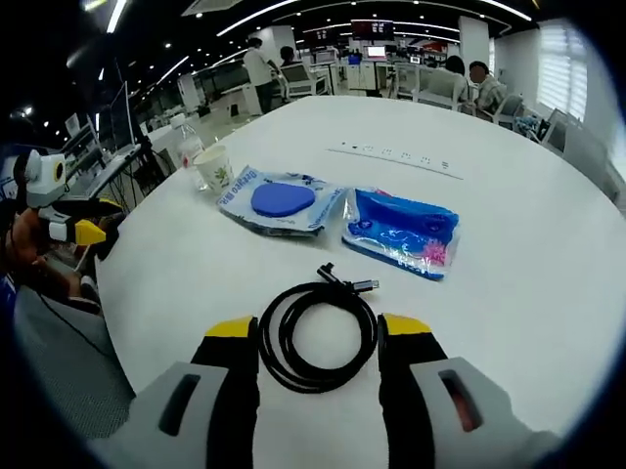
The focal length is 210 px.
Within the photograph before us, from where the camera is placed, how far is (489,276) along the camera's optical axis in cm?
17.7

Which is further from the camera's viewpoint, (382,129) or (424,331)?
(382,129)

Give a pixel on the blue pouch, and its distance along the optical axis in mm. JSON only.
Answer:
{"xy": [401, 232], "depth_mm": 227}

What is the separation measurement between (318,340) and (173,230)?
328mm

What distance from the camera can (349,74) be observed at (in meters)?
3.57

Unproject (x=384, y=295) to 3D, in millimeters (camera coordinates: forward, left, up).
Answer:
(194, -69, -65)

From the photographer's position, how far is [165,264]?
267mm

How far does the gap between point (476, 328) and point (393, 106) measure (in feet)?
2.56

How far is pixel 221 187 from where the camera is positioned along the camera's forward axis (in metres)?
0.36

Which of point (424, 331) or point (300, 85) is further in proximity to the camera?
point (300, 85)

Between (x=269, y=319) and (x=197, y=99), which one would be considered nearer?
(x=269, y=319)

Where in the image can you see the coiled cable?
[318,336]

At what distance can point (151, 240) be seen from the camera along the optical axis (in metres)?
0.32

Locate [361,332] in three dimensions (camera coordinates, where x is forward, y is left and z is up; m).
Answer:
(0.168, -0.041, -0.092)

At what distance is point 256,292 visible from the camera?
0.713 ft

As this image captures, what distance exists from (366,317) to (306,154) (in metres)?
0.36

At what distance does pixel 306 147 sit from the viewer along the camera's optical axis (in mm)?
457

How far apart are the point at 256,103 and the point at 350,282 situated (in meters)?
4.18

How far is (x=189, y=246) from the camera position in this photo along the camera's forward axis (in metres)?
0.29
